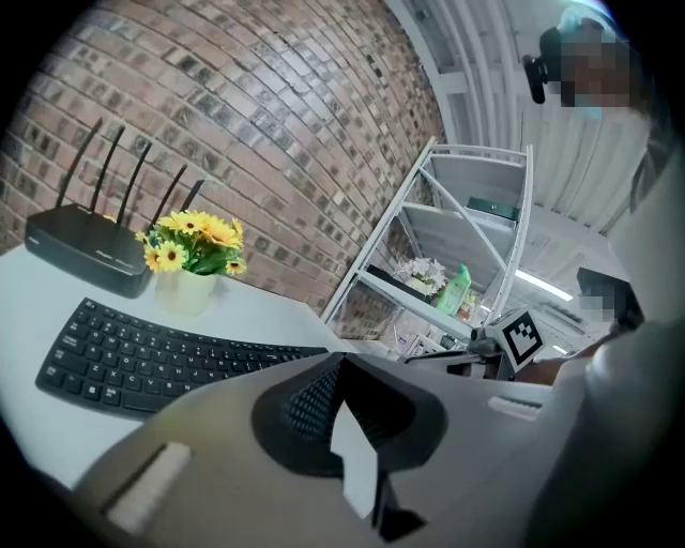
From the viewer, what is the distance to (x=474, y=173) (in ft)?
2.256

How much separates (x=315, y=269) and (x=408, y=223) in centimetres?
61.9

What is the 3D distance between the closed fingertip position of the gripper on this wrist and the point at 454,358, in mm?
174

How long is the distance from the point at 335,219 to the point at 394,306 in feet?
3.448

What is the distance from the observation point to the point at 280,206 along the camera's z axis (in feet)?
1.573

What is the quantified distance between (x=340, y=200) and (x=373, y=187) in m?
0.200

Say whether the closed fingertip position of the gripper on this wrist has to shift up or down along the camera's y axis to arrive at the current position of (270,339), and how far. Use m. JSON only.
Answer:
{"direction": "down", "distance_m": 0.091}

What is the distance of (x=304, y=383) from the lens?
0.203 ft

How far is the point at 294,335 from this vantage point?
40.3 cm

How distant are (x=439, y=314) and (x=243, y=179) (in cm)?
74.6

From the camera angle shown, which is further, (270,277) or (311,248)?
(311,248)

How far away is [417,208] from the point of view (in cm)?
72.0

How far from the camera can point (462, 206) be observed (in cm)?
98.2

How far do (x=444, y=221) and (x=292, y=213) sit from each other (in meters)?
0.674

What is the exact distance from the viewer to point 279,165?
422 millimetres

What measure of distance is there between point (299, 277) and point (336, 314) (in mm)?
359

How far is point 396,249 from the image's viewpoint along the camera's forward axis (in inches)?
40.63

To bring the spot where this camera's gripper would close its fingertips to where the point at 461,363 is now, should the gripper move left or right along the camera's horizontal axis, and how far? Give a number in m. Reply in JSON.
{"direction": "right", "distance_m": 0.148}

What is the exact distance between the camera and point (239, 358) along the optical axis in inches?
7.40

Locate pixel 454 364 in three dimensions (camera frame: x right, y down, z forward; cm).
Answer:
(14.6, 11.8, 16.7)

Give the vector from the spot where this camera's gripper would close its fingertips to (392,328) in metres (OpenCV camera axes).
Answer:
(0.479, 0.467, 1.342)

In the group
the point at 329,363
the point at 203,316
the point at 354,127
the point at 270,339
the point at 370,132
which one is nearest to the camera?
the point at 329,363

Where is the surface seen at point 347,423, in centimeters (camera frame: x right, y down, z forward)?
(1.1, 24.9, 21.1)

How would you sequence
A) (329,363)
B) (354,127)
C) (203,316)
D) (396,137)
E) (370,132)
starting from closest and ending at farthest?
(329,363)
(203,316)
(354,127)
(370,132)
(396,137)

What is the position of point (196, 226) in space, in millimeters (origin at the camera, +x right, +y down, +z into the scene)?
(-210, -69, 184)

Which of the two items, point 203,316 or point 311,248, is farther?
point 311,248

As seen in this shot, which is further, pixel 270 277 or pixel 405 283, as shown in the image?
pixel 405 283
